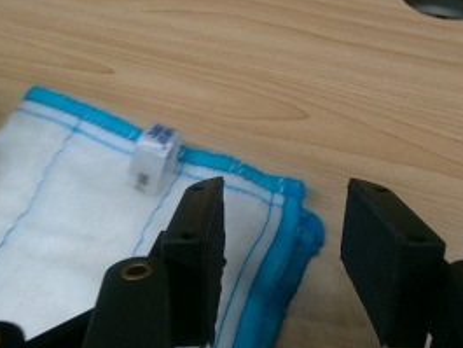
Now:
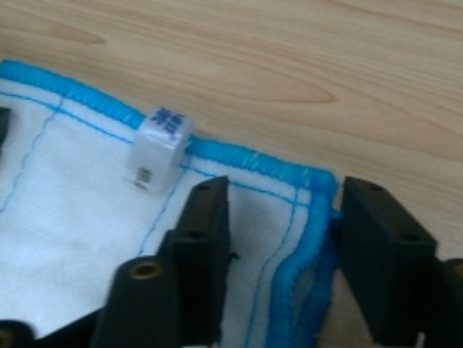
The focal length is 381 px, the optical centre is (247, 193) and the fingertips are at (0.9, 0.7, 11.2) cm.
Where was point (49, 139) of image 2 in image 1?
[68, 153]
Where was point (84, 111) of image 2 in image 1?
[97, 130]
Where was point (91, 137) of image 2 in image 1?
[102, 151]
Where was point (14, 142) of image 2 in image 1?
[39, 158]
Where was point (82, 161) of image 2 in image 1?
[94, 170]
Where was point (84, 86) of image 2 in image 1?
[97, 110]
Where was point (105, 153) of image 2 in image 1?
[112, 163]
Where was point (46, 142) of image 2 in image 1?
[65, 156]
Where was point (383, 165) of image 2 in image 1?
[347, 170]
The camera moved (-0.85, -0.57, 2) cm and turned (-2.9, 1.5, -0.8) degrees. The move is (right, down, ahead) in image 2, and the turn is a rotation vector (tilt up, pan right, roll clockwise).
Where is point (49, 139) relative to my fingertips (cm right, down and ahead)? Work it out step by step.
Match in image 1: (68, 153)
Lens distortion: small
Corrected for the turn = (68, 153) rotated by (2.9, -1.5, 0.8) degrees = (55, 130)
Shift in y = 130 - 139 = -9 px, too small to triangulate
Depth ≈ 10.3 cm
Right of the camera = (x - centre x) * depth / focal length = (49 - 247) * 10.3 / 381 = -5.4 cm
Down from the camera = (y - centre y) * depth / focal length = (139 - 193) * 10.3 / 381 = -1.5 cm
From the fingertips = (right, down, depth) - fingertips = (-5.4, -1.5, 10.3) - (0.9, 0.7, 11.2) = (-6.3, -2.2, -0.9) cm
Would closing now pinch that exact spot? no
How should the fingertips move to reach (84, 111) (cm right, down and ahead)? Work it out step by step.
Match in image 1: (97, 130)
Lens distortion: small
Corrected for the turn = (97, 130) rotated by (2.9, -1.5, 0.8) degrees = (85, 107)
Shift in y = 107 - 111 = -4 px, too small to triangulate
Depth ≈ 10.7 cm
Right of the camera = (x - centre x) * depth / focal length = (84 - 247) * 10.7 / 381 = -4.6 cm
Down from the camera = (y - centre y) * depth / focal length = (111 - 193) * 10.7 / 381 = -2.3 cm
From the fingertips = (right, down, depth) - fingertips = (-4.6, -2.3, 10.7) - (0.9, 0.7, 11.2) = (-5.5, -3.0, -0.5) cm
Would closing now pinch that exact spot? no
